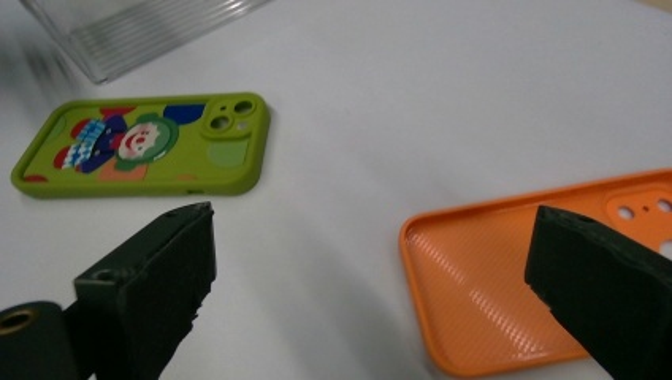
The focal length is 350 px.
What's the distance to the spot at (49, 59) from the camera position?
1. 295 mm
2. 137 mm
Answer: 1
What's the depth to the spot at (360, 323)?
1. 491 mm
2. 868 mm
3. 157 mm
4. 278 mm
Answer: 3
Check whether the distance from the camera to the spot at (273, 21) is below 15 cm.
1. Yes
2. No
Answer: 2
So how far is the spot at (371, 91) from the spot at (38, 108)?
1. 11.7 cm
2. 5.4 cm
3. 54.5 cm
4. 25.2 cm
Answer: 4
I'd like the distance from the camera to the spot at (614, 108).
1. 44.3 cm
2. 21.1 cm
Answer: 2
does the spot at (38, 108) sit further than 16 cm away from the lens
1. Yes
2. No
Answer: 1
